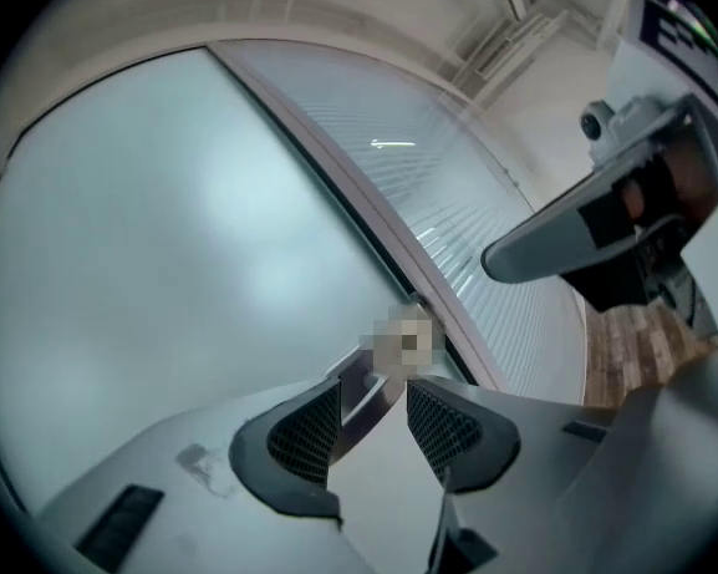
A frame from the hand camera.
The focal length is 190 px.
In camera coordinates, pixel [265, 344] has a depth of 18.0 centimetres.
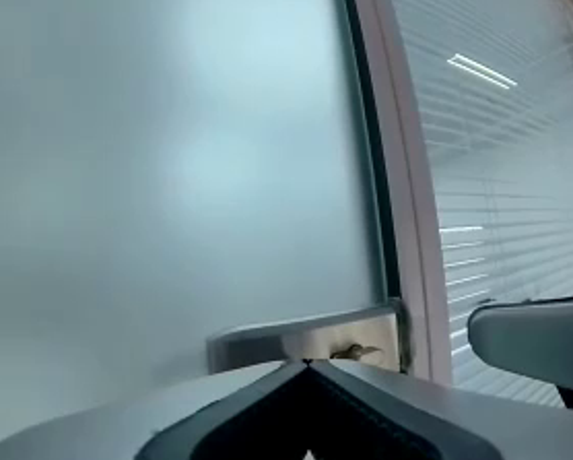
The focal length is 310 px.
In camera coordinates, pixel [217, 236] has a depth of 25.0 centimetres.
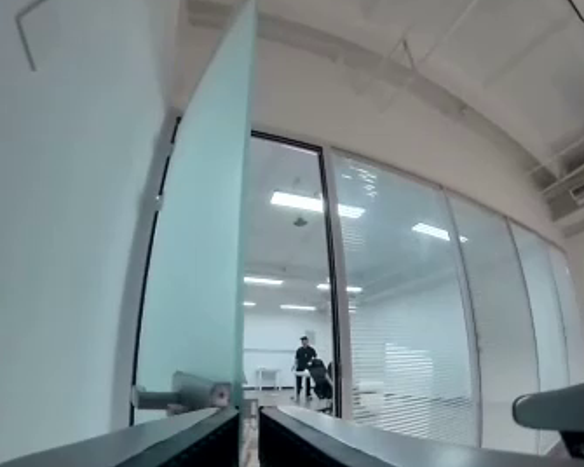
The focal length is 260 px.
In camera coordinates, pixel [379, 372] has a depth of 115.1 centimetres.
